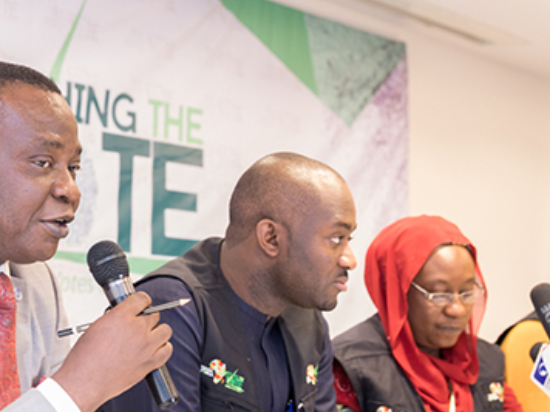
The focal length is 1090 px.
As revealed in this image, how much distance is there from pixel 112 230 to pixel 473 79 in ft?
8.17

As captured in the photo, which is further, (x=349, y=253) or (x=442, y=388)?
(x=442, y=388)

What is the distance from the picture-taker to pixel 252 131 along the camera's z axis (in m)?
4.49

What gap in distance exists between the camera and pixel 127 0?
13.2 ft

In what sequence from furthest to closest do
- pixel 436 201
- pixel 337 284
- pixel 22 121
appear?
pixel 436 201
pixel 337 284
pixel 22 121

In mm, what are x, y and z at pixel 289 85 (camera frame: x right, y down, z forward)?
(63, -510, 4641)

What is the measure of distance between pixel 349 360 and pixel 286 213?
0.55 metres

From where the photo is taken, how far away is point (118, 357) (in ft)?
5.14

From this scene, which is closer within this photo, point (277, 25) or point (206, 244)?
point (206, 244)

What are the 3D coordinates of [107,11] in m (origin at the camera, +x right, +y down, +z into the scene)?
(-0.60, -0.69, 3.94)

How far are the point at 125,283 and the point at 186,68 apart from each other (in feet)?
8.49

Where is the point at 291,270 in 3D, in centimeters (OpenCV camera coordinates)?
(3, 14, 233)

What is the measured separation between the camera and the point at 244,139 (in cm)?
445

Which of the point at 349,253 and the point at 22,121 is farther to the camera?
the point at 349,253

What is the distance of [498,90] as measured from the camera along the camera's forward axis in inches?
230

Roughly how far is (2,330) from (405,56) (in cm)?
373

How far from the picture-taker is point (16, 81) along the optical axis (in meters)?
1.72

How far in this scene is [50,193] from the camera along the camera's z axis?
1711 millimetres

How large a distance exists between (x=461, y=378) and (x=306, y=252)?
80 centimetres

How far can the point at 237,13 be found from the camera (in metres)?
4.43

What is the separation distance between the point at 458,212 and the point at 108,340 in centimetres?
418

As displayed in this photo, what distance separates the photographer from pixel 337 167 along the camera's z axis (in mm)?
4845

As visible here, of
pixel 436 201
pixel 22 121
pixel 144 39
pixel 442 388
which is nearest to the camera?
pixel 22 121
